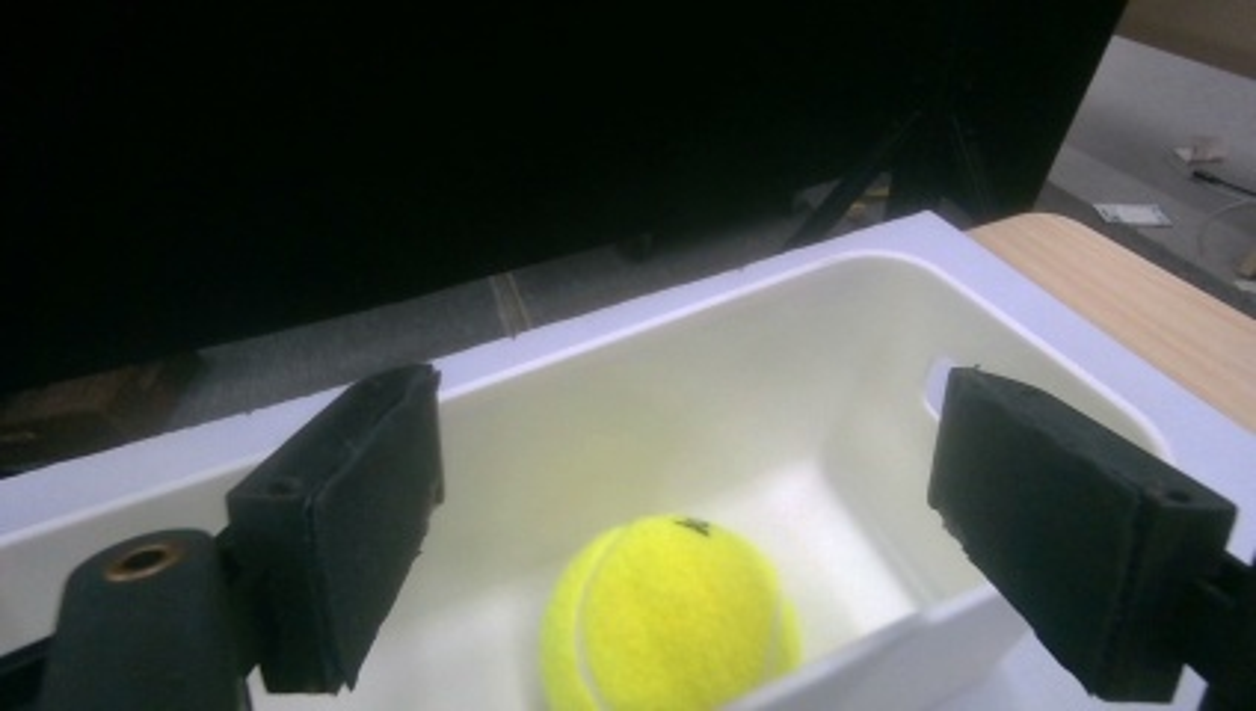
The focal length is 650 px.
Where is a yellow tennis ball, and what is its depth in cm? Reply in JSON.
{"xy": [667, 629], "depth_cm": 14.5}
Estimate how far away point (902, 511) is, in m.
0.218
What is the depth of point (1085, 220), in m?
1.513
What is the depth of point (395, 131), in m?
0.914
